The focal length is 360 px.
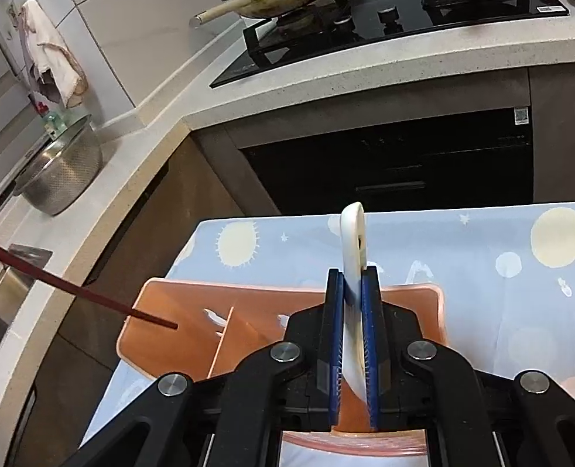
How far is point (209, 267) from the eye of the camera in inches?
17.71

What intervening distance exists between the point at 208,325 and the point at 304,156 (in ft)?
1.793

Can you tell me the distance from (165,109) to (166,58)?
0.516 feet

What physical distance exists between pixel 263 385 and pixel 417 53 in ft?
1.810

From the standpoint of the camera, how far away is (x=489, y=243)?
0.289 meters

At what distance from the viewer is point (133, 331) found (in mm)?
219

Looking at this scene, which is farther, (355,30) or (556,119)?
(355,30)

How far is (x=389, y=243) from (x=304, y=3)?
2.146ft

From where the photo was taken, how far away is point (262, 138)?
737 mm

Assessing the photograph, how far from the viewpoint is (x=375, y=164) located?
2.286 feet

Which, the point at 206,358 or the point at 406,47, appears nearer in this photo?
the point at 206,358

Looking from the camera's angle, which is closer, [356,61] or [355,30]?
[356,61]

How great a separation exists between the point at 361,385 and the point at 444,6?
72.7cm

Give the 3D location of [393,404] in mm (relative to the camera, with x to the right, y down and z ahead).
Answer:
(21, 38, 70)

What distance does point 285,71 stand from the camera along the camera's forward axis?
2.170 feet

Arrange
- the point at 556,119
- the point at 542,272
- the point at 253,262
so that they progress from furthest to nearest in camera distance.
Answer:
the point at 556,119 > the point at 253,262 > the point at 542,272

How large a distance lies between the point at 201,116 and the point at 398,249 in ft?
1.825

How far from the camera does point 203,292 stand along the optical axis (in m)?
0.222

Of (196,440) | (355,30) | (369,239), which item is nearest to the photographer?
(196,440)

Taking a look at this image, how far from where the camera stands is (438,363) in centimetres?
7.4

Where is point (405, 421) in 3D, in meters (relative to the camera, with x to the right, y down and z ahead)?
(0.023, 0.042, 0.069)

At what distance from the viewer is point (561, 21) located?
1.243 ft

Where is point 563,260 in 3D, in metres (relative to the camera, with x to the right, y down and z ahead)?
(0.233, 0.030, 0.246)
